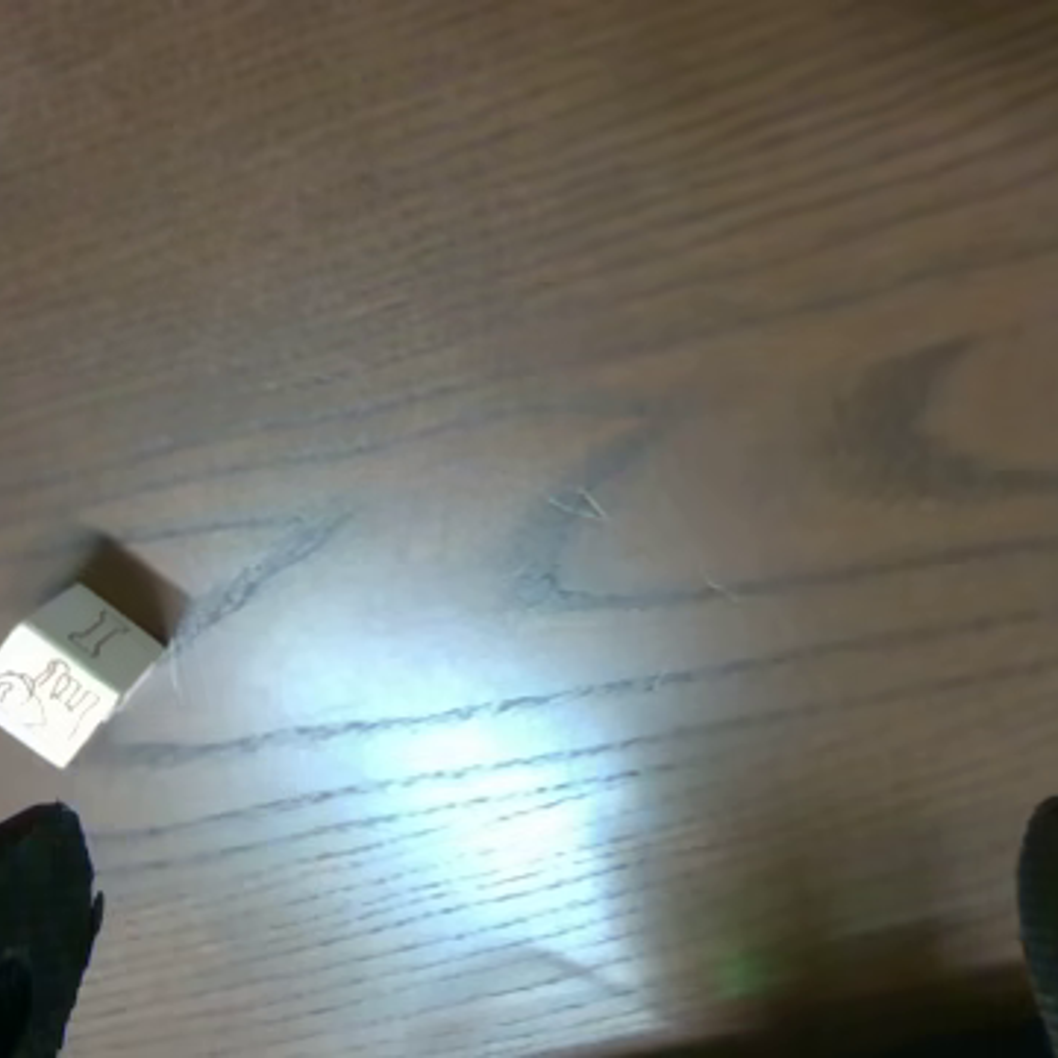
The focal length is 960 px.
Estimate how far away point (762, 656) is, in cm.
25.8
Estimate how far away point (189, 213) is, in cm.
23.4
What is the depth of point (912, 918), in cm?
27.8
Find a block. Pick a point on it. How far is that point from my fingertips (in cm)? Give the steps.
Where the fingertips would meet: at (539, 875), depth ≈ 9.5 cm
Block: at (74, 656), depth ≈ 23.8 cm
Forward = object depth - fingertip depth = 23.8 - 9.5 = 14.3 cm
Right of the fingertips ≈ -11.7 cm
Down from the fingertips ≈ -0.2 cm
Total distance = √(forward² + right² + down²) = √(14.3² + (-11.7)² + (-0.2)²) = 18.5 cm
